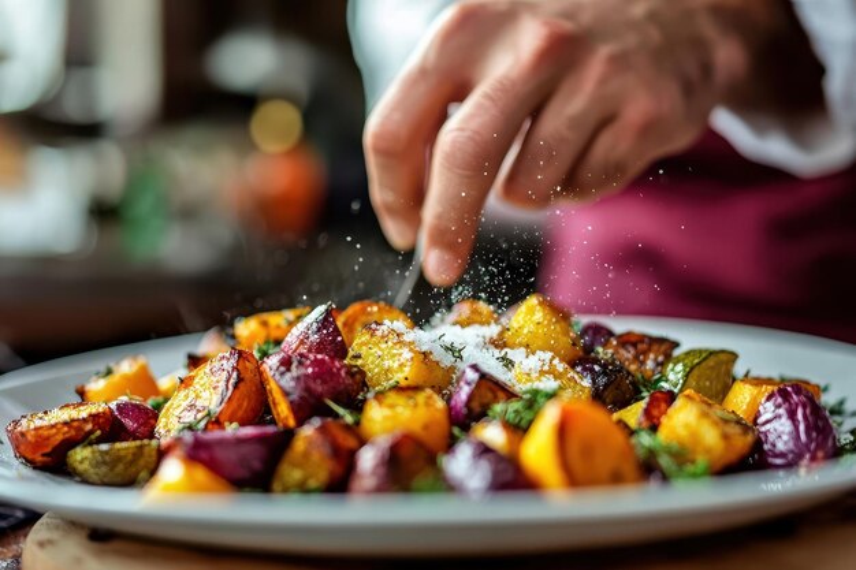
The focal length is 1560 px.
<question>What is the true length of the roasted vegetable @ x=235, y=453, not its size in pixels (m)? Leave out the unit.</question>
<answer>0.039</answer>
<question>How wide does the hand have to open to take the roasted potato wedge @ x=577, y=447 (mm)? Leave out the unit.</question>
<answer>35</answer>
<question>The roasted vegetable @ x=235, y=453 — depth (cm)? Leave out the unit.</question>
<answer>52.0</answer>
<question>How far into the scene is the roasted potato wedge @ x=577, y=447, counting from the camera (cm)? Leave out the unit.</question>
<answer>48.2</answer>
